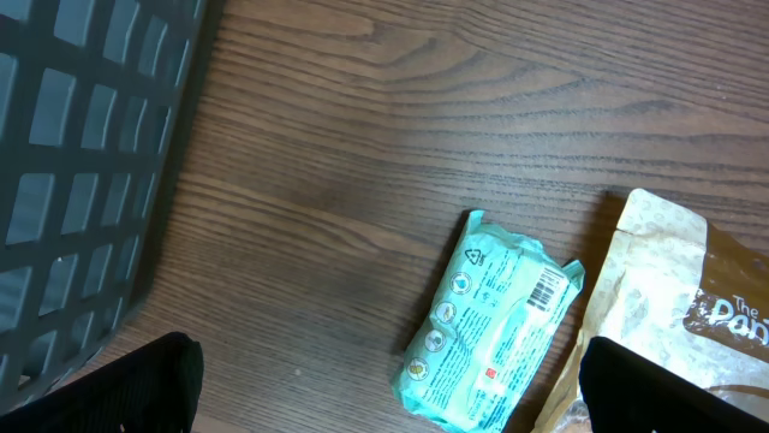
**In the camera image, with column numbers increasing leftward, does the teal packet at (476, 350) have a larger or smaller column number than the gripper?**
smaller

**Would telling the robot to swing its gripper leftward in the camera frame send it away from it or toward it, with respect to the teal packet at (476, 350)?**
away from it

